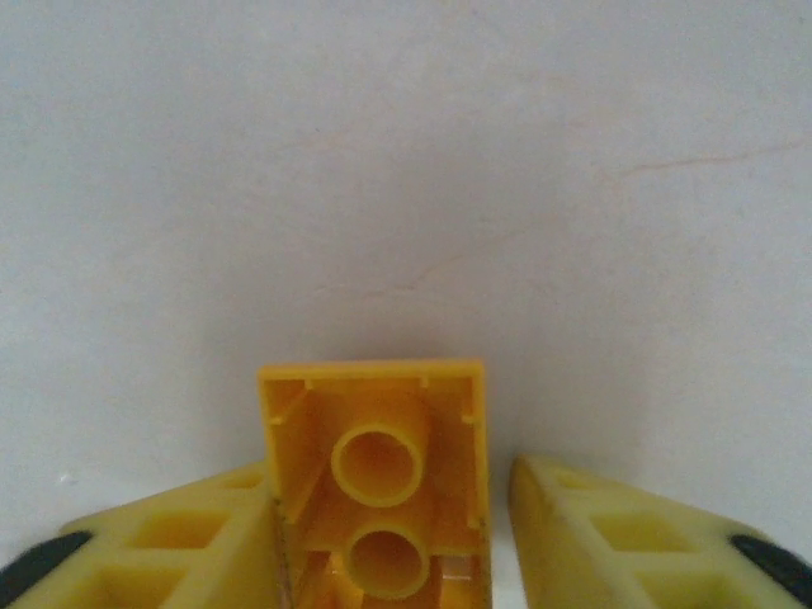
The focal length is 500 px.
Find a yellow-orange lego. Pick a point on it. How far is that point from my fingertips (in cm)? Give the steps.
Where the fingertips would meet: at (410, 482), depth ≈ 9.4 cm
Yellow-orange lego: at (378, 451), depth ≈ 8.0 cm
Forward = object depth - fingertip depth = 8.0 - 9.4 = -1.4 cm
Right of the fingertips ≈ -0.5 cm
Down from the fingertips ≈ -1.0 cm
Total distance = √(forward² + right² + down²) = √((-1.4)² + (-0.5)² + (-1.0)²) = 1.8 cm
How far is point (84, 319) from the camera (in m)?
0.096
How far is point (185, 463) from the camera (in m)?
0.100
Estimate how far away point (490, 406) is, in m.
0.089
